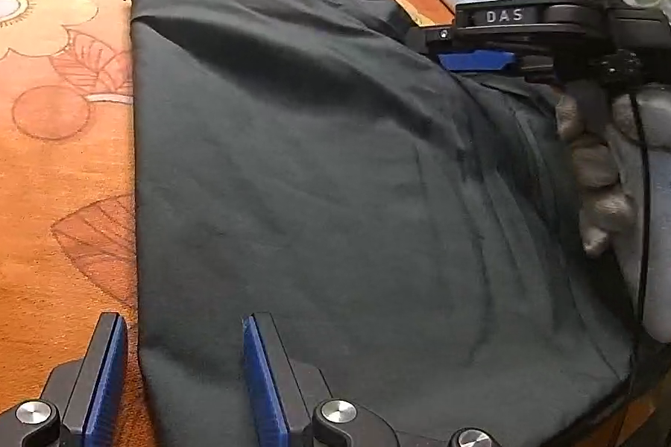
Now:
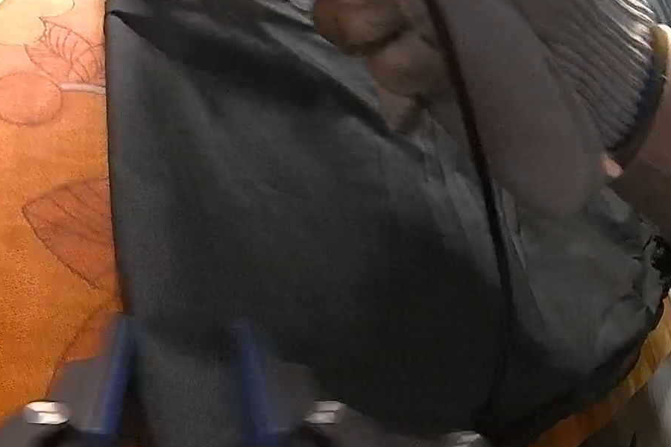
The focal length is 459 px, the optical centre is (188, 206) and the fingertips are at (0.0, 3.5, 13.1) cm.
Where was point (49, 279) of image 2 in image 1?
[79, 301]
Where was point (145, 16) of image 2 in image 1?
[171, 19]
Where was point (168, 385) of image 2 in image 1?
[194, 398]
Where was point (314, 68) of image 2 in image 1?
[352, 68]
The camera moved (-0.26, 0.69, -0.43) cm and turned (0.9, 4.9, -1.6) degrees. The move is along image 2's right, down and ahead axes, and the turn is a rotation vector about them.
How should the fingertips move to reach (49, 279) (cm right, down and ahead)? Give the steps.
Match in image 1: (79, 301)
Lens distortion: small
With the camera's turn undone = (79, 301) rotated by (-0.9, -4.9, 1.6) degrees = (33, 307)
Shift in y = 307 - 279 = 28 px
Pixels from centre = 307 - 206 = 101 px
Depth = (focal length · move down - pixels from centre · move ahead) / shift = (459 · 0.69 - 101 · (-0.43)) / 28 = (316.71 - (-43.43)) / 28 = 360.14 / 28 = 12.9 cm
Right of the camera ≈ -4.1 cm
Down from the camera ≈ 2.1 cm
From the fingertips = (right, down, depth) - fingertips = (-4.1, 2.1, 12.9) - (0.0, 3.5, 13.1) = (-4.1, -1.4, -0.2) cm
Between the fingers? maybe
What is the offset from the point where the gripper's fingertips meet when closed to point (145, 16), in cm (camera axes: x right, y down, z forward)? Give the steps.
Match in image 1: (171, 19)
Lens distortion: too large to triangulate
Depth ≈ 21.7 cm
Right of the camera ≈ -2.2 cm
Down from the camera ≈ -9.6 cm
From the fingertips = (right, down, depth) - fingertips = (-2.2, -9.6, 21.7) - (0.0, 3.5, 13.1) = (-2.2, -13.1, 8.6) cm
Between the fingers? no
